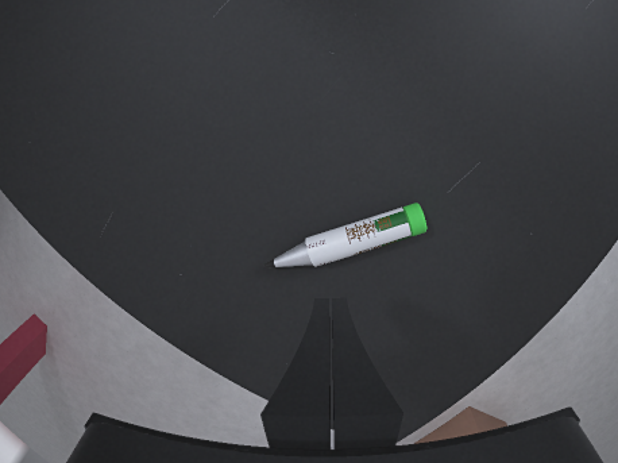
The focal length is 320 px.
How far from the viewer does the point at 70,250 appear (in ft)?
0.657

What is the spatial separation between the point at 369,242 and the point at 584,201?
15.3 centimetres

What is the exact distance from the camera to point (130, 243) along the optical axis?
0.629 ft

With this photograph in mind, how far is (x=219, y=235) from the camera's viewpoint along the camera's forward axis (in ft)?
0.602

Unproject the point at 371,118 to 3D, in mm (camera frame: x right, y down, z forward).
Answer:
(31, -57, 153)

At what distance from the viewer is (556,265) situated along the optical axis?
0.174m

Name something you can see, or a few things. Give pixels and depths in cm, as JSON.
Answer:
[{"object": "marker", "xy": [355, 238], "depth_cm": 16.0}]

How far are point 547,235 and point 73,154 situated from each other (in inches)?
12.51

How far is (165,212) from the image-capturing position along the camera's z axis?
0.595ft

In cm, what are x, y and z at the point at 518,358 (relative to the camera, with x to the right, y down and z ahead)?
(79.0, 49.8, 97.5)

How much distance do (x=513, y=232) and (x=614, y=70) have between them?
0.450 ft

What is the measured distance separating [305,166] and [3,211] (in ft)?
4.991

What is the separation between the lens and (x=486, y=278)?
7.12 inches

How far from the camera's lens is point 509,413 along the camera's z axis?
110.7 centimetres

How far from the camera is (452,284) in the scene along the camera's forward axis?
0.603 feet
